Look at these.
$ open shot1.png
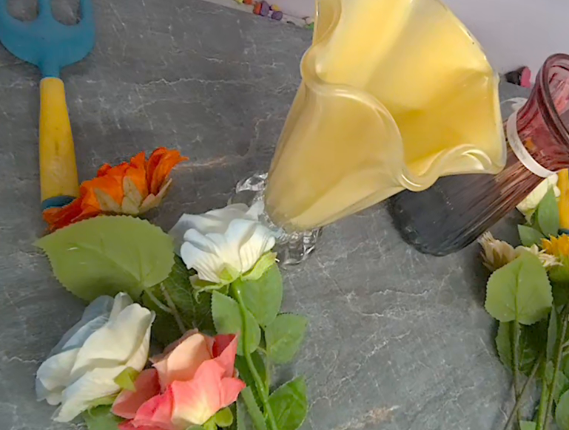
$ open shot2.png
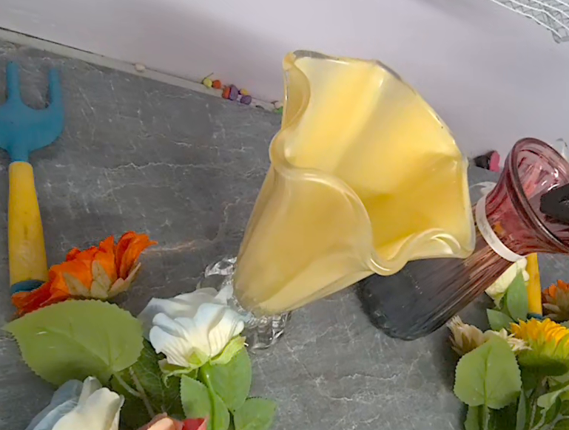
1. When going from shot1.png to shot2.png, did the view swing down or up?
up
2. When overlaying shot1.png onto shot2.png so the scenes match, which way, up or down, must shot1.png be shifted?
down
